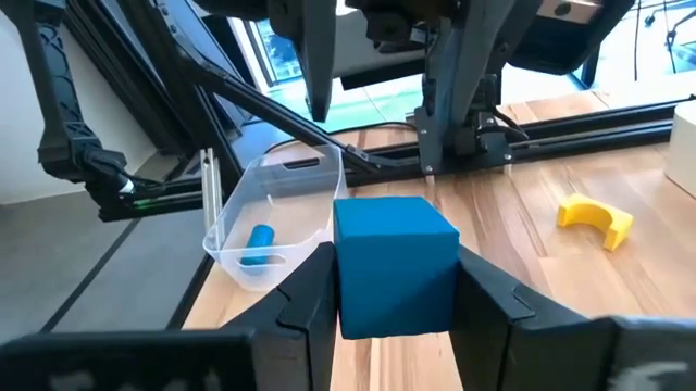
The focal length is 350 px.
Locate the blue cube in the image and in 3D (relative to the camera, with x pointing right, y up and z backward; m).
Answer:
(394, 264), at (0.009, -0.017, -0.086)

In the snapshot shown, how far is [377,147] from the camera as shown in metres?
0.62

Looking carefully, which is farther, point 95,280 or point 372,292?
point 95,280

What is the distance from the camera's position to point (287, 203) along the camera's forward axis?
0.55 meters

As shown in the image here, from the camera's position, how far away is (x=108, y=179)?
1.908 ft

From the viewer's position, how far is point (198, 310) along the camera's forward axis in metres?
0.42

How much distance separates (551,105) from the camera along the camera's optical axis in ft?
1.93

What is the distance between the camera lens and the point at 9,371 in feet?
0.12

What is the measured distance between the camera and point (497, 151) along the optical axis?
493 mm

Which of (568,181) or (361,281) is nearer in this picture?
(361,281)

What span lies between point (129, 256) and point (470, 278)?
7.544 feet

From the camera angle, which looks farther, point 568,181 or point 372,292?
point 568,181

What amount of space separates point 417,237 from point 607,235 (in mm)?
362

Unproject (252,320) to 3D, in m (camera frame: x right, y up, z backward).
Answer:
(-0.018, -0.022, -0.061)

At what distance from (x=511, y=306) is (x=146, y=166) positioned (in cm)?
353.6

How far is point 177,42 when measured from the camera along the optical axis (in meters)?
0.43

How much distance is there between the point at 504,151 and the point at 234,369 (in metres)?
0.51

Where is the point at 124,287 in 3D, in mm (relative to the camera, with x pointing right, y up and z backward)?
(-1161, -456, -1755)
